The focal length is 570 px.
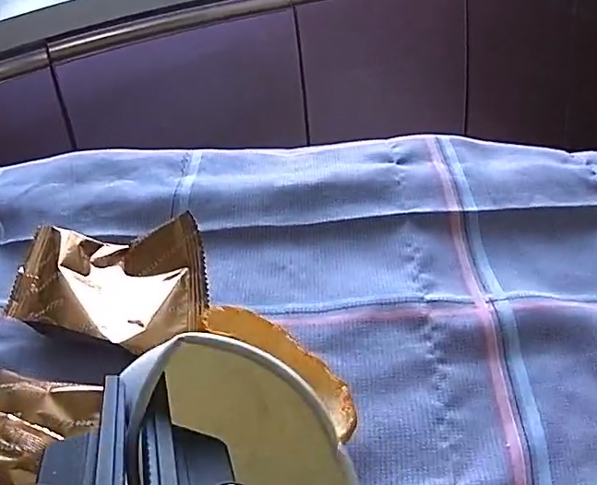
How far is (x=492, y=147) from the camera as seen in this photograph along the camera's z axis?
37.8 cm

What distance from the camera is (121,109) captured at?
0.695 metres

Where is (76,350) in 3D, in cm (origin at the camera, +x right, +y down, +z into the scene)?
(-10.6, 5.3, 25.6)

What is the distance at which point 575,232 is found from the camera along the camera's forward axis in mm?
309

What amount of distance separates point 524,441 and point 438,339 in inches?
2.52

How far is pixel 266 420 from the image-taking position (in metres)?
0.127

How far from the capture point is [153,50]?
0.677 m

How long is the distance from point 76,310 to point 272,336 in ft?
0.327

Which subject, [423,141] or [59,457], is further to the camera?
[423,141]

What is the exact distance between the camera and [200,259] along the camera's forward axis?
28.2 cm

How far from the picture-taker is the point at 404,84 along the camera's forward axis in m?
0.895

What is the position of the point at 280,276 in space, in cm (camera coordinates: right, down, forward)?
(-1.0, 1.7, 29.7)

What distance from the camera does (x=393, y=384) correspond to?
237 millimetres

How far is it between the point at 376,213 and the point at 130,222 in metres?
0.146

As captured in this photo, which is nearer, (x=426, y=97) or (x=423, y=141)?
(x=423, y=141)

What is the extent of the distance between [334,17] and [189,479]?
2.559ft

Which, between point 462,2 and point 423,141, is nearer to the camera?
point 423,141

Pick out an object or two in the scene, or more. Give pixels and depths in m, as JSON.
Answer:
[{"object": "squashed white paper cup", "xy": [254, 409], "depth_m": 0.126}]
